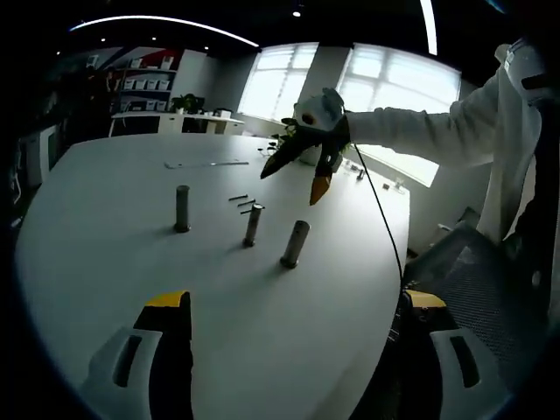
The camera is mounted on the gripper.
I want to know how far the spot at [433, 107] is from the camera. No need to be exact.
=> roughly 161 cm
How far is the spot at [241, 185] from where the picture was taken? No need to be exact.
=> roughly 44 cm
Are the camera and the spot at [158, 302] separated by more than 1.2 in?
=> yep
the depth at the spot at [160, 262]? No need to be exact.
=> roughly 18 cm
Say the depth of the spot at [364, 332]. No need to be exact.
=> roughly 18 cm
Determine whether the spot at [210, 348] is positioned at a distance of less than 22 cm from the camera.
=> yep
